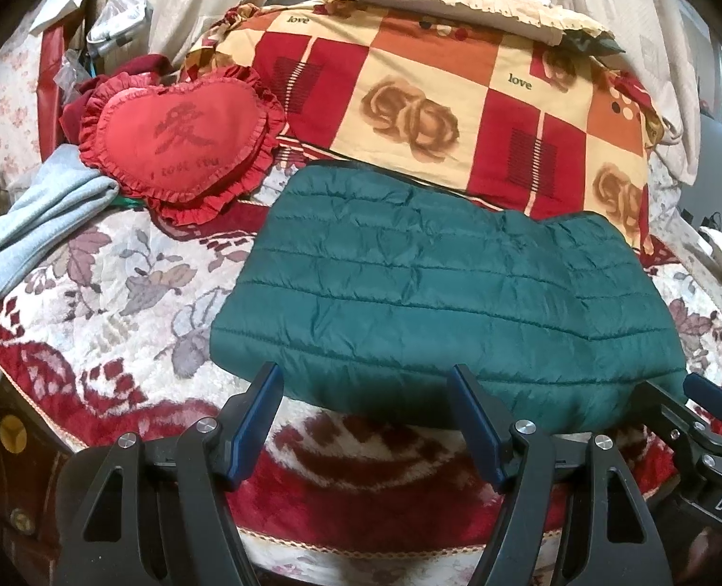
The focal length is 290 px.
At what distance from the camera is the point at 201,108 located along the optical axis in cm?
43.7

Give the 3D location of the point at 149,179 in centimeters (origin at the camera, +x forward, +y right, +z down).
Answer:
(39.9, -38.3, -20.7)

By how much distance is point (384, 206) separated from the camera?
0.891 ft

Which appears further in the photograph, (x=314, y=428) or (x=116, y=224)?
(x=116, y=224)

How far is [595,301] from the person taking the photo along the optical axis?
203mm

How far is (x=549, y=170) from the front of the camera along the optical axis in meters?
0.49

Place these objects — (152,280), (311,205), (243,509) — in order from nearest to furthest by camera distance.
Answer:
1. (243,509)
2. (311,205)
3. (152,280)

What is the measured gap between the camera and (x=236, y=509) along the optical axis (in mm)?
157

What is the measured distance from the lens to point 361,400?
0.595ft

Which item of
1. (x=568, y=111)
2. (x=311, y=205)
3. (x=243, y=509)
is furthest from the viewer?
(x=568, y=111)

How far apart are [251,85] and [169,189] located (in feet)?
1.00

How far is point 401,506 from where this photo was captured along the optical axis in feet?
0.54

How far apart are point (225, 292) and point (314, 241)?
0.489 feet

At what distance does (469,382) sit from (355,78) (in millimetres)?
617

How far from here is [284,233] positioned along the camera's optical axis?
0.835 feet

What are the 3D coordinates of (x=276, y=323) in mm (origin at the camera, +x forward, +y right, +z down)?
(190, -56, 20)

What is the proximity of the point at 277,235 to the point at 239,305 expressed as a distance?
0.262 ft

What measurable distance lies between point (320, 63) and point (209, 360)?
606mm

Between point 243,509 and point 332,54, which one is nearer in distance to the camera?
point 243,509

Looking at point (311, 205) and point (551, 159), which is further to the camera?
point (551, 159)

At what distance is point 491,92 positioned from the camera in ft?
1.52

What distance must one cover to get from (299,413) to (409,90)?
1.950 feet

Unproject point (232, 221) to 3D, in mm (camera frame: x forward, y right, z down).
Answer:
(504, -242, -135)
